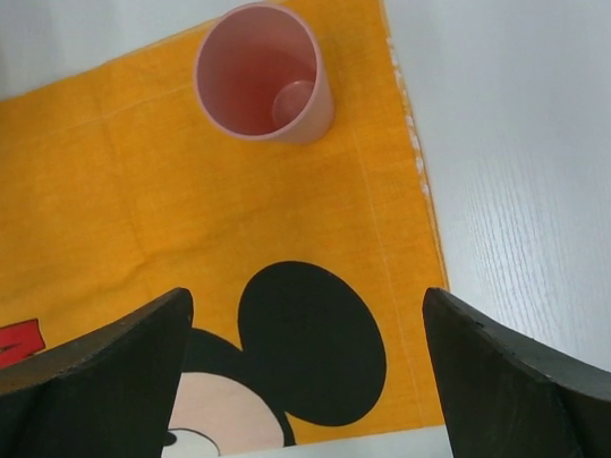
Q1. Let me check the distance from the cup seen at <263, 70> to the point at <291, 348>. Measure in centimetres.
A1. 25.2

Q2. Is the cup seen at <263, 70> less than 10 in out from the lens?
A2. no

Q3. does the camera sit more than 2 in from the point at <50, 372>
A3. yes

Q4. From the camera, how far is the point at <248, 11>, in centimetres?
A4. 28.8

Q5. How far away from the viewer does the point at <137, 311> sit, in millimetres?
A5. 115

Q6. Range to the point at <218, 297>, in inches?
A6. 17.2

